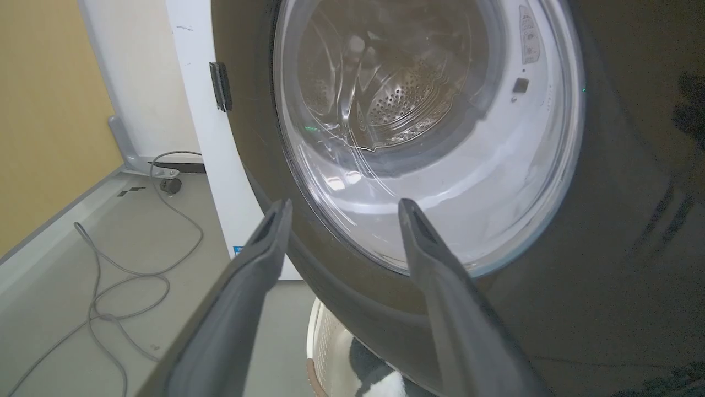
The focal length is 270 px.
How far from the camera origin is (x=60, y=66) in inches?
26.99

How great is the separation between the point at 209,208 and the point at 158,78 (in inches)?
18.00

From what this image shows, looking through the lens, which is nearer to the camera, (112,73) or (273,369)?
(273,369)

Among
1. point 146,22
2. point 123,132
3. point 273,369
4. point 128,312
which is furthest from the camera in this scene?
point 123,132

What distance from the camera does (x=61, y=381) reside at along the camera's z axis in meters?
0.458

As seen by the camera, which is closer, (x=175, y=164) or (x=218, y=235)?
(x=218, y=235)

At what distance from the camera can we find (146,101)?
2.950 feet

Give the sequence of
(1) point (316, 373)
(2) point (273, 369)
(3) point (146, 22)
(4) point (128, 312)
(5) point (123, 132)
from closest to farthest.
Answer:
(1) point (316, 373) → (2) point (273, 369) → (4) point (128, 312) → (3) point (146, 22) → (5) point (123, 132)

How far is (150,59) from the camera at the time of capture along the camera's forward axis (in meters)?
0.822

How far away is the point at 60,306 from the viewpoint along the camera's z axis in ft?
1.906

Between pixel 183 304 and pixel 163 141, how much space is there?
66.0cm

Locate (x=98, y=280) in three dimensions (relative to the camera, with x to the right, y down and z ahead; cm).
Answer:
(-62.2, 22.2, 64.7)

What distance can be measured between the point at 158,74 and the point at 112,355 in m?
0.798

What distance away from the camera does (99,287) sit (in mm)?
630

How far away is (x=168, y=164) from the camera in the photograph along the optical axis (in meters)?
1.020

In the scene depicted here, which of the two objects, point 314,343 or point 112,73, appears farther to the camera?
point 112,73

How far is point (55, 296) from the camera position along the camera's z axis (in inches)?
23.72

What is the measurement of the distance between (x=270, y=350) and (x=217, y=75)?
503mm

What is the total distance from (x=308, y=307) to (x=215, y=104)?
0.457 meters

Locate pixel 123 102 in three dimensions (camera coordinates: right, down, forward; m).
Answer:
(-0.772, -0.306, 0.899)

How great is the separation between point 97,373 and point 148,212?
50.9 centimetres

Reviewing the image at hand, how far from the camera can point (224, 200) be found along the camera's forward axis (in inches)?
19.61

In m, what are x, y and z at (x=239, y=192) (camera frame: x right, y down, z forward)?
(-0.198, 0.002, 0.489)
